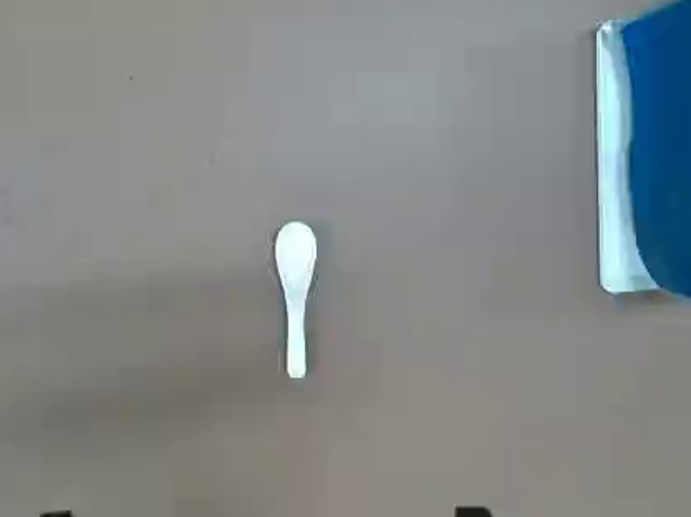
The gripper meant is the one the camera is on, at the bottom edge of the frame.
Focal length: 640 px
Determine whether the spoon located at <295, 299> is within 250 mm of the end-effector fingertips.
A: Yes
B: No
Answer: B
